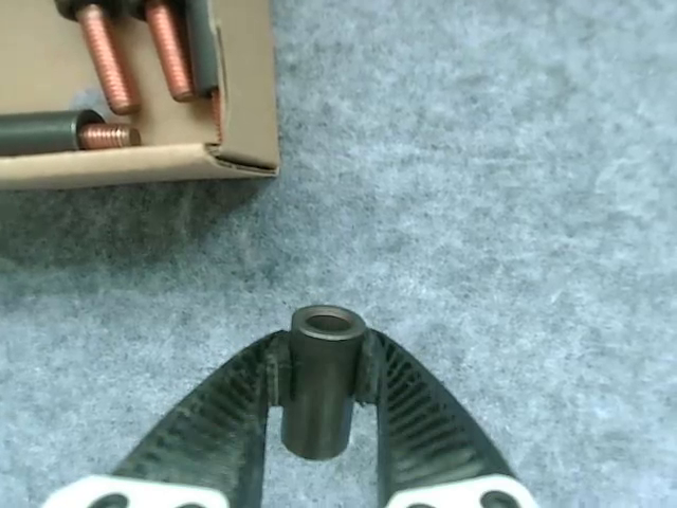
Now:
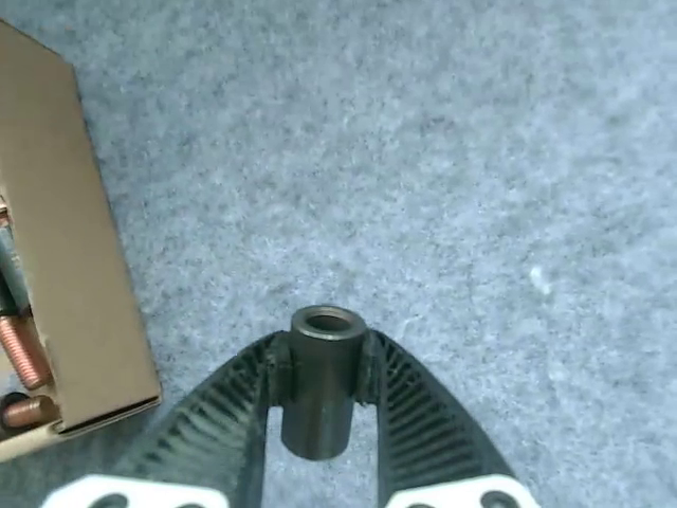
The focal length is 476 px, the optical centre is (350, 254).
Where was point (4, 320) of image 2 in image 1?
[97, 12]
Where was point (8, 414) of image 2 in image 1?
[87, 135]
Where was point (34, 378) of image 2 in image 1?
[122, 100]
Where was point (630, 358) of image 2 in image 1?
out of view
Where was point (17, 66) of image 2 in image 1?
out of view
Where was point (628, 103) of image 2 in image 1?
out of view
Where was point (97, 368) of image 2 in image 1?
[248, 100]
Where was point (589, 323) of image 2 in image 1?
out of view
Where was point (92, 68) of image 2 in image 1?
out of view
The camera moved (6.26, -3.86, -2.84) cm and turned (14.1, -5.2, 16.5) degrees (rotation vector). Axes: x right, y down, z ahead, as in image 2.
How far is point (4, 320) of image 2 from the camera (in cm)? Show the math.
Same point in image 1: (97, 12)
Lens distortion: small
Corrected for the turn = (97, 12) rotated by (-14.1, 5.2, -16.5) degrees = (129, 216)
Disparity in x = 129 − 4 = 125 px
Pixels from centre = 129 − 350 = -221 px
Depth = (focal length × move right − pixels from centre × move ahead) / disparity = (476 × 6.26 − (-221) × (-2.84)) / 125 = (2979.76 − 627.64) / 125 = 2352.12 / 125 = 18.8 cm
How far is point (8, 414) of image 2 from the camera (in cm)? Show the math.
Same point in image 1: (87, 135)
Lens distortion: small
Corrected for the turn = (87, 135) rotated by (-14.1, 5.2, -16.5) degrees = (138, 324)
Disparity in x = 138 − 8 = 130 px
Pixels from centre = 138 − 350 = -212 px
Depth = (focal length × move right − pixels from centre × move ahead) / disparity = (476 × 6.26 − (-212) × (-2.84)) / 130 = (2979.76 − 602.08) / 130 = 2377.68 / 130 = 18.3 cm
